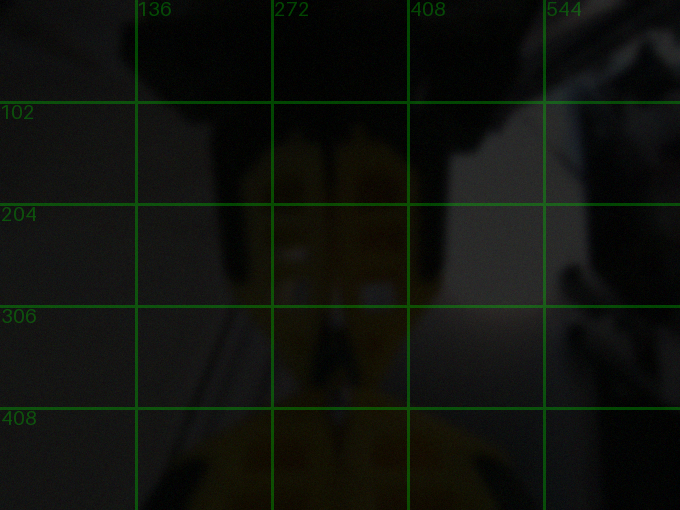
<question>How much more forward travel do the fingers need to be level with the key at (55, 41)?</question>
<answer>282 mm.</answer>
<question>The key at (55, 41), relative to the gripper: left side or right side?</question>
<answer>Left.</answer>
